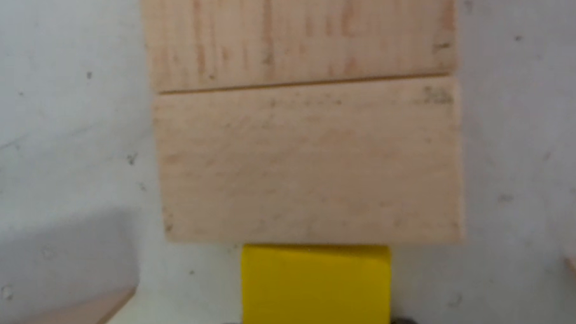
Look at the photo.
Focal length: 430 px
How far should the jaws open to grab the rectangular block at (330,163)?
About 2.9 cm.
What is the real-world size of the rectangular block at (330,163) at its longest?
About 5.9 cm.
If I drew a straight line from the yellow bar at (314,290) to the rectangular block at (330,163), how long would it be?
About 2.4 cm.
